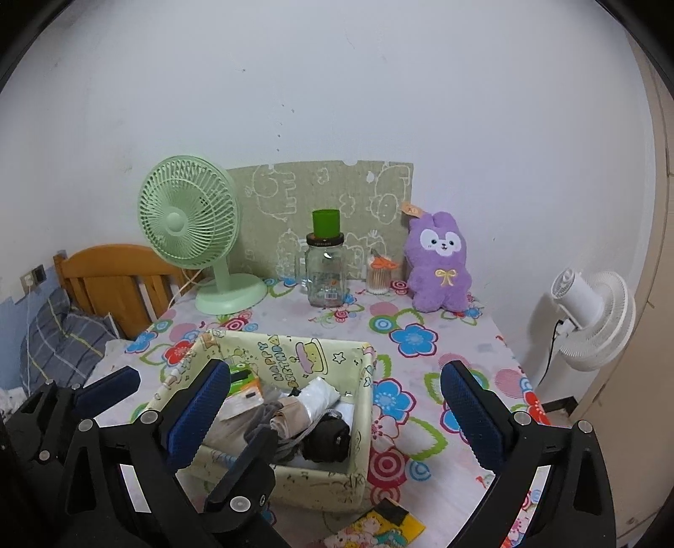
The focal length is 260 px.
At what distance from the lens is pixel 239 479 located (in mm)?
70

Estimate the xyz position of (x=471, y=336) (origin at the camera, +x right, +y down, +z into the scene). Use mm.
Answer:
(243, 84, 413)

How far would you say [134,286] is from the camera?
69.4cm

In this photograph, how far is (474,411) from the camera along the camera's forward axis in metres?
0.075

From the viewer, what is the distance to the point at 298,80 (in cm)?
43.7

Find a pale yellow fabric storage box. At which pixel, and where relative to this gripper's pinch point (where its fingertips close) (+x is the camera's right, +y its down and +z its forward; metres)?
[362, 379], offset (0.024, 0.043, 0.091)

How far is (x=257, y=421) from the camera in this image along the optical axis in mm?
212

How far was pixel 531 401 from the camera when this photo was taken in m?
0.262

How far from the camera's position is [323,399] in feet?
0.817

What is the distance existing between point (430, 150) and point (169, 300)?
32.93 inches

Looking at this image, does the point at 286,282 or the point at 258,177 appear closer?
the point at 258,177

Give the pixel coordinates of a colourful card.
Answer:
(379,527)

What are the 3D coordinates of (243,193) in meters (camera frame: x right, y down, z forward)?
(-0.222, -0.230, 0.570)

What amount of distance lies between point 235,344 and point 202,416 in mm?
215

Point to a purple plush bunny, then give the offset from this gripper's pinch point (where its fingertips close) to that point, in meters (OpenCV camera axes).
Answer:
[437,265], offset (0.198, -0.081, 0.346)

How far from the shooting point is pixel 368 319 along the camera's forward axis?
1.552 feet

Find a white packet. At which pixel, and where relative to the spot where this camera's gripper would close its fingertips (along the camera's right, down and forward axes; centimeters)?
(319,396), offset (-1.7, 7.3, 12.0)

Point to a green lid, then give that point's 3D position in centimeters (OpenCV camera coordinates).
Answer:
[326,223], at (-1.6, -11.7, 45.4)

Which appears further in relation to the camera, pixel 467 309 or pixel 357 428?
pixel 467 309

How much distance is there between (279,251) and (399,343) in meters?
0.373

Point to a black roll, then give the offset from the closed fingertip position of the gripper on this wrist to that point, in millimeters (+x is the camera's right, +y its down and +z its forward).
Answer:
[326, 439], offset (-9, 99, 78)

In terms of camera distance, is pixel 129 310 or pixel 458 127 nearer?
pixel 458 127

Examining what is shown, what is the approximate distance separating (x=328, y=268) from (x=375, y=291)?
13.7 cm
